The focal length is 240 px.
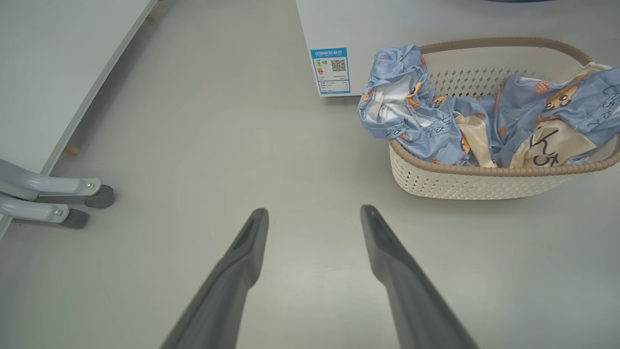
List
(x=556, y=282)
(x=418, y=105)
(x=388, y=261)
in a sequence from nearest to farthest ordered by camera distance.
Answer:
1. (x=388, y=261)
2. (x=418, y=105)
3. (x=556, y=282)

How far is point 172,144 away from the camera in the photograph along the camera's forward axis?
2.009 feet

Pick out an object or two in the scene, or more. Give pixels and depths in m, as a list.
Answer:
- basket (485, 170): 0.274 m
- white tabletop (57, 62): 0.576 m
- blue label (330, 70): 0.464 m

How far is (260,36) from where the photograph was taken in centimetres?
73.9

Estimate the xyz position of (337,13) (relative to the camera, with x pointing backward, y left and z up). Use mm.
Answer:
(-365, -43, 267)

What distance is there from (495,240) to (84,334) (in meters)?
0.779

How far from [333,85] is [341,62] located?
6.3 cm

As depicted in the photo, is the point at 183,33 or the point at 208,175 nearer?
the point at 208,175

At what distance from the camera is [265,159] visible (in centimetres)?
53.2

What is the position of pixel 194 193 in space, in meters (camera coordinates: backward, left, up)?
(-0.533, 0.260, -0.020)

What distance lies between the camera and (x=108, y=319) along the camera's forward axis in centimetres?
44.7

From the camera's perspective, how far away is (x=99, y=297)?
0.471 meters

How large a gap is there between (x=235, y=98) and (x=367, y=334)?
61.2 centimetres

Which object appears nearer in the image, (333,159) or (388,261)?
(388,261)

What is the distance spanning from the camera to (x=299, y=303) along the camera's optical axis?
15.48 inches

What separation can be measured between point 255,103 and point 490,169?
1.731 feet

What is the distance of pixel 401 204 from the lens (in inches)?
16.83

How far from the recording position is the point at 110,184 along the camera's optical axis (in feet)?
1.953
